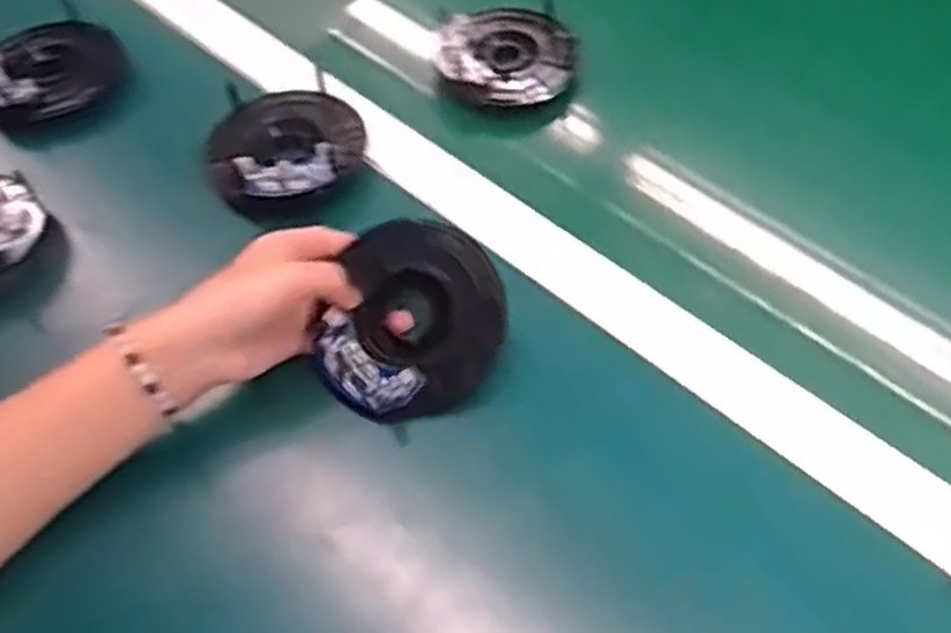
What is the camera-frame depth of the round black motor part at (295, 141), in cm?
57.2
